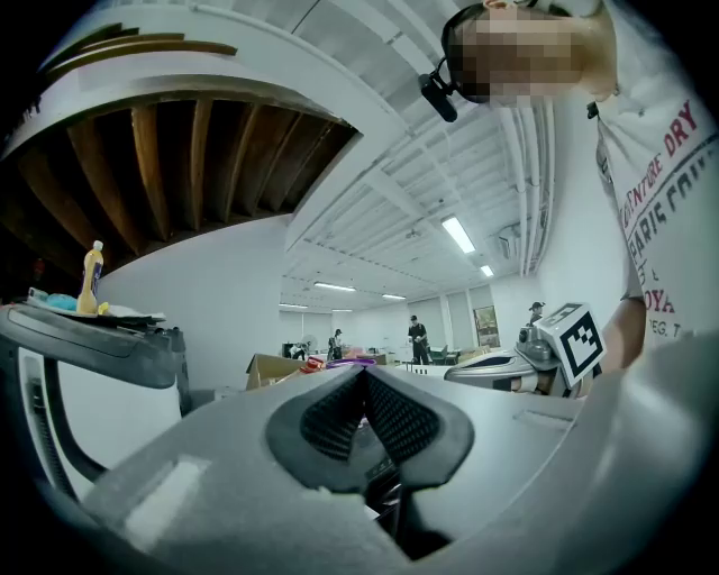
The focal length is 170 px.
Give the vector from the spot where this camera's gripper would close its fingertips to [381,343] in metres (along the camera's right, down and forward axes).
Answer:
(0.600, 1.830, 4.928)

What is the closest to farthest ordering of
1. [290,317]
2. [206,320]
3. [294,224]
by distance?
[206,320], [294,224], [290,317]

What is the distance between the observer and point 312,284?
4053 millimetres

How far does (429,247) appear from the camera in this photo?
3.004 meters

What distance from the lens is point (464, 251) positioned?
2437mm

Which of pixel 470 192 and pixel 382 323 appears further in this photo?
pixel 382 323

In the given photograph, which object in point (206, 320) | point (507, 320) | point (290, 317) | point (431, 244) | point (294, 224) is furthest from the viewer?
point (290, 317)

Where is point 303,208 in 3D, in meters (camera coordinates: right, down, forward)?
(-0.605, -0.776, 1.647)

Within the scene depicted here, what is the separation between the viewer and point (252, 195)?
4.063 ft

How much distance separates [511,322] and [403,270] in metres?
3.295

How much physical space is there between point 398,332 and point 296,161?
15.604ft

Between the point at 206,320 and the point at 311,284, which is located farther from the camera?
the point at 311,284

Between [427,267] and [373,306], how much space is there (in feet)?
7.387

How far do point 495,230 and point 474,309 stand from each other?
102.51 inches

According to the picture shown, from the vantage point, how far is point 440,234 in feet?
7.501

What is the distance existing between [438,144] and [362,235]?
165.1cm

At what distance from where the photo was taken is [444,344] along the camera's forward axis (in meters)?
4.370

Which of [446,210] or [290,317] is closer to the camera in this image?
[446,210]

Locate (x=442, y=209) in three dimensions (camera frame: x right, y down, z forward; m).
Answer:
(0.999, -0.907, 1.904)

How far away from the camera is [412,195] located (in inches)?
73.17

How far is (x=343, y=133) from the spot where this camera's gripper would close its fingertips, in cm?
152.0

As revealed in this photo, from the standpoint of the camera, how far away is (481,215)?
209.0cm

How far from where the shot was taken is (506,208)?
1.900 meters

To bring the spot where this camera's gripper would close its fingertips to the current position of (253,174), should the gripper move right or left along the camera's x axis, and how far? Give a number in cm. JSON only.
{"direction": "left", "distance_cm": 83.0}

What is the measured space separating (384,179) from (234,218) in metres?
1.521

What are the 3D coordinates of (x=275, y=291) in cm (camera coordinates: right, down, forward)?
(-86.2, 9.3, 159.6)

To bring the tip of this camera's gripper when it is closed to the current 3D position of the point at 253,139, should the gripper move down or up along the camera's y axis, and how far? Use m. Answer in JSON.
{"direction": "up", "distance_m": 0.954}
